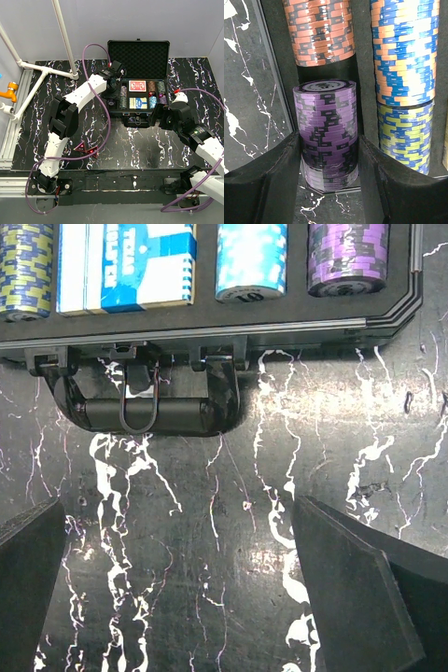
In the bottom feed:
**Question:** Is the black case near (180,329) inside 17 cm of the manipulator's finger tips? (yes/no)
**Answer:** yes

